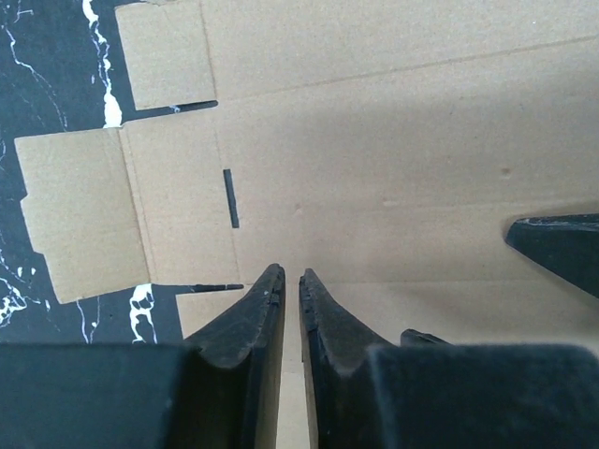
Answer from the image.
How far does point column 382, row 332 lie from the point of view of this shot? No need to be exact.

Roughly 20 centimeters.

I want to know how far point column 382, row 332 is from point column 96, row 316. No need to be exact.

Roughly 17 centimeters.

How far does point column 96, row 316 lie from the point of view of this shot? No need to be exact.

Roughly 25 centimeters.

Okay, point column 462, row 40 versus point column 211, row 205: which one's closer to the camera?

Point column 462, row 40.

I'd like the distance from the camera to point column 442, row 184. No need to be exact.

Roughly 17 centimeters.

Can you estimate how far point column 211, row 205 is from point column 442, row 184? No need to be exact.

Roughly 11 centimeters.

Along the viewing direction, how far away is point column 398, row 212? No need to be exact.

Roughly 18 centimeters.

How far from the camera would you say point column 357, row 296 is? No need to be exact.

Roughly 19 centimeters.

